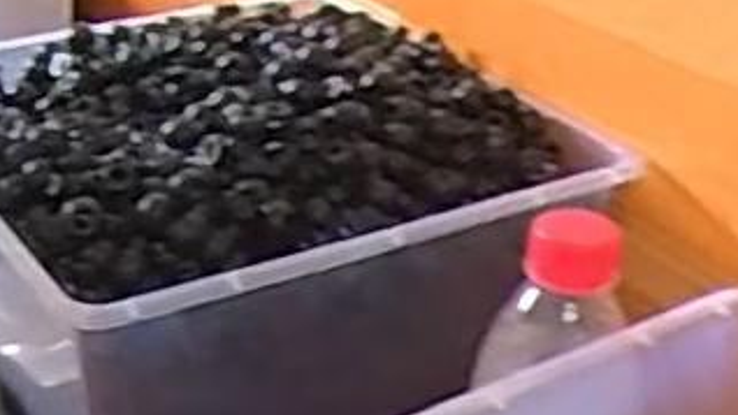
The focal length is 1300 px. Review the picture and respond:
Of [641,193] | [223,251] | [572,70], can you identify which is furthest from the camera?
[572,70]

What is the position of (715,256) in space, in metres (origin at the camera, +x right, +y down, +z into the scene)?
(0.153, 0.022, 0.600)

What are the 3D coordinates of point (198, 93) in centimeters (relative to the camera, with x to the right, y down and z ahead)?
(-8.6, -5.7, 65.0)

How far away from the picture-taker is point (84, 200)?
1.790 ft

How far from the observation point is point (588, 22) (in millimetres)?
638

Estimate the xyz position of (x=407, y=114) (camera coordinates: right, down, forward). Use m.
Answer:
(0.017, -0.043, 0.607)

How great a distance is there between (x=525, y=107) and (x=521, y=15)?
52mm

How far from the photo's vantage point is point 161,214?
1.779 feet

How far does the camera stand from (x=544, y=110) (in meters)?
0.67

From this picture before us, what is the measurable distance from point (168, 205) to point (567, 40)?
0.23 m

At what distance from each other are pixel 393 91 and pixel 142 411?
19.1 cm

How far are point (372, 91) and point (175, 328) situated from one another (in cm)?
16.9

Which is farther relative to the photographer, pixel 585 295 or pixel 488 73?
pixel 488 73

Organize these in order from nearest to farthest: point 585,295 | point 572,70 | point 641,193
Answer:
point 585,295
point 641,193
point 572,70

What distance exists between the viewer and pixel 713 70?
591 millimetres

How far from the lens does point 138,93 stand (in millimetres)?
663

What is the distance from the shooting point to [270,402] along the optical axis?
1.866 feet

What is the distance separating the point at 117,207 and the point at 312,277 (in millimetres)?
91

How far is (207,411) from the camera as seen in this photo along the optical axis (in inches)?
21.93

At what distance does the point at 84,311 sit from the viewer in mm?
485

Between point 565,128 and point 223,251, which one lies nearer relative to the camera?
point 223,251

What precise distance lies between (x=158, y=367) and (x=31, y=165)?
0.380 ft

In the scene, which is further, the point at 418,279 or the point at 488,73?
the point at 488,73
